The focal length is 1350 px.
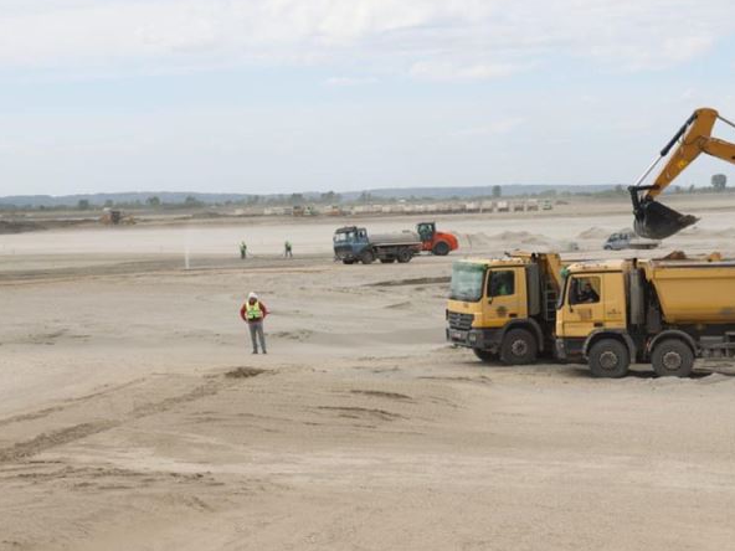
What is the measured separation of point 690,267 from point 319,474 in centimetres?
1023

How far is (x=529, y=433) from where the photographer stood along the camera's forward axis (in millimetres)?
18480

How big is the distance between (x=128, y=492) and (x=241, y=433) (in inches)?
154

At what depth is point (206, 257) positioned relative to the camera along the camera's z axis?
70970 mm

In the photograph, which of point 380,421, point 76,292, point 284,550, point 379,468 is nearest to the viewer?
point 284,550

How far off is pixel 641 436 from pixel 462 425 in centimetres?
261

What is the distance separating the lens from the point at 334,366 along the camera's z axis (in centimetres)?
2601

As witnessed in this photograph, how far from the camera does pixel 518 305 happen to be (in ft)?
85.2

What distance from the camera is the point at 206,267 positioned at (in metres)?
60.7

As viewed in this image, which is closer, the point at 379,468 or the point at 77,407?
the point at 379,468

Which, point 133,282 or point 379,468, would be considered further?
point 133,282

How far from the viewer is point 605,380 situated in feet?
77.7

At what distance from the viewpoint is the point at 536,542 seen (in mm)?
12311

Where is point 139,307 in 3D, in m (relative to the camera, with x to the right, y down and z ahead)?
(-6.62, 0.92, 39.76)

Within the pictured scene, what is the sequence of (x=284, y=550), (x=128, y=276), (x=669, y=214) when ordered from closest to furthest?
1. (x=284, y=550)
2. (x=669, y=214)
3. (x=128, y=276)

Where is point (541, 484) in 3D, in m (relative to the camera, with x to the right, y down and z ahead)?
(1.93, 2.31, 14.83)

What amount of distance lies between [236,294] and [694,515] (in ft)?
101

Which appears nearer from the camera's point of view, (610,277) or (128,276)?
(610,277)

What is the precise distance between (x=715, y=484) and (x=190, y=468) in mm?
5926

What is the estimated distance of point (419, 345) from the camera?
32.1 metres

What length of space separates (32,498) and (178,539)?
1.63 meters

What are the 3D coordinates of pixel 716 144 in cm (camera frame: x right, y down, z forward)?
(772, -290, 2936)

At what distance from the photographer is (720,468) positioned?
15598 millimetres
